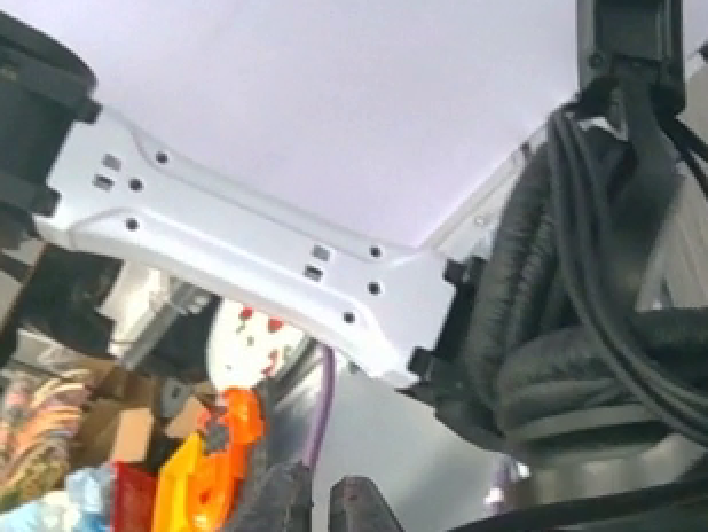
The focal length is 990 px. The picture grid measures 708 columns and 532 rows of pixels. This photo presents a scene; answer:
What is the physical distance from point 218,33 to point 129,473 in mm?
2662

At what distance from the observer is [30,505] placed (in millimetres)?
3148

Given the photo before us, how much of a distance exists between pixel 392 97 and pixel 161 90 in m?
0.178

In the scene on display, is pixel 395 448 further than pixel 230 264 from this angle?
Yes

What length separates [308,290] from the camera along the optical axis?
46.0cm

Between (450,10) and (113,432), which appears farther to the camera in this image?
(113,432)

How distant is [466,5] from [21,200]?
40.3 centimetres

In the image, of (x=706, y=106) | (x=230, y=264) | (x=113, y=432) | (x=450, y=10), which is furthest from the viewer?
(x=113, y=432)

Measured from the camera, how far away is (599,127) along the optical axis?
0.227 m

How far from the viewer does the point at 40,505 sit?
313.0 centimetres

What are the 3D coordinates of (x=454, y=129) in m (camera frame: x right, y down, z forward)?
(0.080, -0.106, 0.805)

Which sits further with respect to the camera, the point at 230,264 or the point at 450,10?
the point at 450,10

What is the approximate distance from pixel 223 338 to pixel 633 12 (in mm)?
863

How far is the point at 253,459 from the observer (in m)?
0.919

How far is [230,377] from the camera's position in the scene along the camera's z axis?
100.6 centimetres

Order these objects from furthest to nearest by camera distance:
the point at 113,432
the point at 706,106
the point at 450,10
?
the point at 113,432
the point at 450,10
the point at 706,106

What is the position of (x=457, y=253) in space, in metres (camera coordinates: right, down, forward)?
(0.083, -0.009, 0.815)

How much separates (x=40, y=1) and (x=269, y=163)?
0.212 metres

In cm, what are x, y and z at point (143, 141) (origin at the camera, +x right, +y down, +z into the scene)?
(-9.5, -5.5, 45.2)

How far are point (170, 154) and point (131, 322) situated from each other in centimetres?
104.5

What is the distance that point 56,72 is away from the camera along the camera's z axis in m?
0.442

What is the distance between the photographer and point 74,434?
11.387 feet

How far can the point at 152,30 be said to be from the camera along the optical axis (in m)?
0.745
